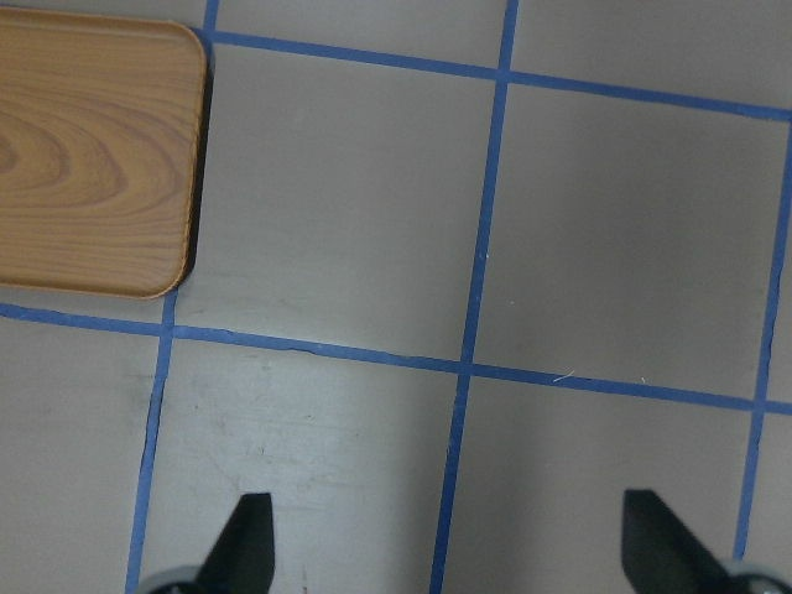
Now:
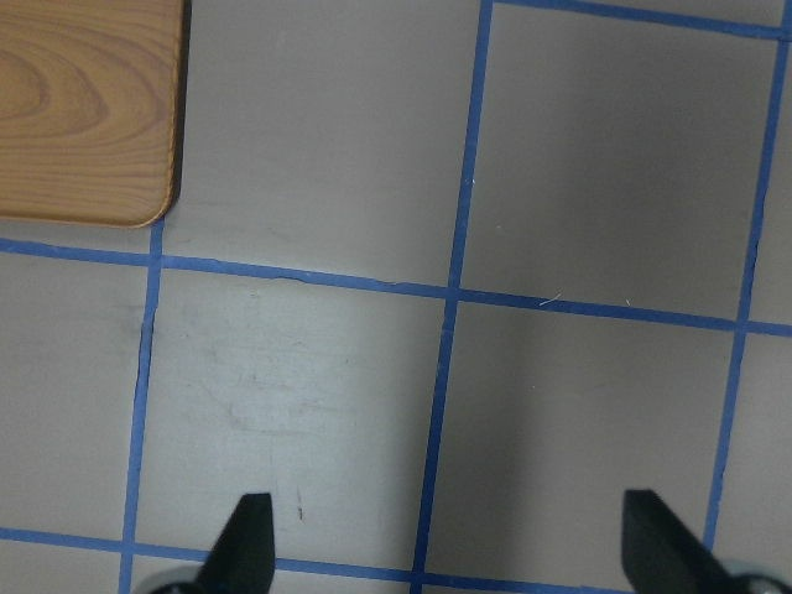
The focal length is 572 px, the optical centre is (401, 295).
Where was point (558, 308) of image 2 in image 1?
[572, 385]
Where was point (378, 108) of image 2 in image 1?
[393, 183]
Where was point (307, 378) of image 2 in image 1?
[316, 452]
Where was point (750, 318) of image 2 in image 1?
[768, 398]
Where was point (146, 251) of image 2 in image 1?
[158, 321]
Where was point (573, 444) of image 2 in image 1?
[588, 526]
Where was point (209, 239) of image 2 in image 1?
[222, 310]
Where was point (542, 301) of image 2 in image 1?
[556, 377]
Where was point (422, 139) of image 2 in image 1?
[436, 214]
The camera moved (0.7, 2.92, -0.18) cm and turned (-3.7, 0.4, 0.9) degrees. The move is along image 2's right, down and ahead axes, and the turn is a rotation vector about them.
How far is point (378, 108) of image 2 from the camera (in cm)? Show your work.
Match in image 1: (393, 183)
Lens distortion: small
Corrected for the turn = (393, 183) rotated by (3.7, -0.4, -0.9) degrees = (387, 144)
Disparity in y = 144 - 108 = 36 px
Pixels from centre = 144 - 295 = -151 px
Depth = (focal length × move down - pixels from centre × move ahead) / disparity = (572 × 2.92 - (-151) × (-0.18)) / 36 = (1670.24 - 27.18) / 36 = 1643.06 / 36 = 45.6 cm
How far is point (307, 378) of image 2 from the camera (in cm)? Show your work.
Match in image 1: (316, 452)
Lens distortion: small
Corrected for the turn = (316, 452) rotated by (3.7, -0.4, -0.9) degrees = (315, 414)
Disparity in y = 414 - 378 = 36 px
Pixels from centre = 414 - 295 = 119 px
Depth = (focal length × move down - pixels from centre × move ahead) / disparity = (572 × 2.92 - 119 × (-0.18)) / 36 = (1670.24 - (-21.42)) / 36 = 1691.66 / 36 = 47.0 cm
